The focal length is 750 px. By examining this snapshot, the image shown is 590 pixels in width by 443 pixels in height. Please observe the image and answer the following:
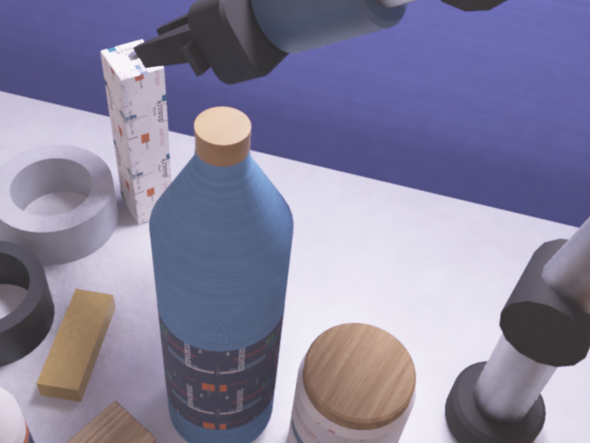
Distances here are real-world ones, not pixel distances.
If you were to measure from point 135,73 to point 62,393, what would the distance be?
27.0 cm

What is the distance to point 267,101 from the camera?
34.19 inches

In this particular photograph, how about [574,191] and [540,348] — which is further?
[574,191]

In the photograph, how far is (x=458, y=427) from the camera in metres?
0.610

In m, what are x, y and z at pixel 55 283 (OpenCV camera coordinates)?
(-0.223, 0.058, 0.698)

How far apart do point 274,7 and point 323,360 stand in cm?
24.2

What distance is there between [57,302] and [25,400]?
0.098 meters

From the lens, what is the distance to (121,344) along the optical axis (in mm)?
660

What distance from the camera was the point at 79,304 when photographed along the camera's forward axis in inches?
26.00

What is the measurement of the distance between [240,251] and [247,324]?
0.217ft

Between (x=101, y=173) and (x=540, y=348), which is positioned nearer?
(x=540, y=348)

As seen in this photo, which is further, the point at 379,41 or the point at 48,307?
the point at 379,41

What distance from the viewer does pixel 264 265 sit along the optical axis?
43.5cm

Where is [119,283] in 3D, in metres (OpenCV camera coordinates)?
(-0.165, 0.058, 0.703)

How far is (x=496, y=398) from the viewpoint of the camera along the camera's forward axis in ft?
1.894

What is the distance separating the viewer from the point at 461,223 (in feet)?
2.582

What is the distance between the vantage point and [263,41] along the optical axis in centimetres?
47.2
